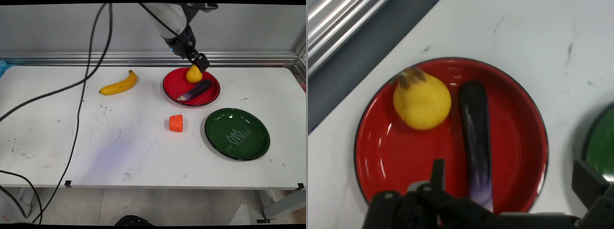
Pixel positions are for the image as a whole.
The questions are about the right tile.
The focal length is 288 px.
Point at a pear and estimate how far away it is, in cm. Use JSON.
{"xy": [423, 100], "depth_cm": 36.0}
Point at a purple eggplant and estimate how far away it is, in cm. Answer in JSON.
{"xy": [476, 138], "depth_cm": 36.8}
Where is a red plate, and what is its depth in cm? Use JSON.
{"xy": [513, 115], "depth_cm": 39.4}
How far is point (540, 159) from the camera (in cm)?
35.6
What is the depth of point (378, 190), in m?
0.361
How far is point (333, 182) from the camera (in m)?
0.381
